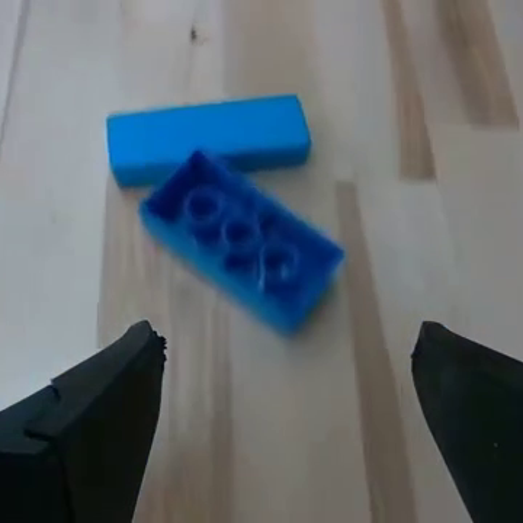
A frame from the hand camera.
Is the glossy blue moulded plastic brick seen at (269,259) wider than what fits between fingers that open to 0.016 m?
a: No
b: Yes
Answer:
b
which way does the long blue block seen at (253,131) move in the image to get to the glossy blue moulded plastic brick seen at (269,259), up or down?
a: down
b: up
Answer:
a
